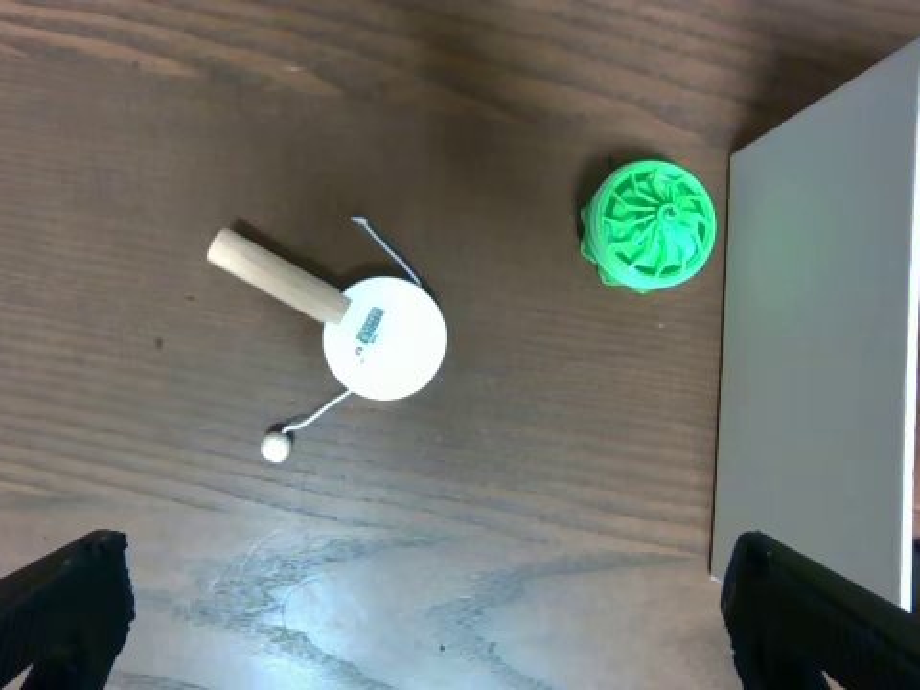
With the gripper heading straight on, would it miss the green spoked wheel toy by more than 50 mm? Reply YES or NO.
YES
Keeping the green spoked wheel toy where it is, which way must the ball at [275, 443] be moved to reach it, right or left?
Right
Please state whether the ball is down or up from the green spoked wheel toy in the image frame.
Down
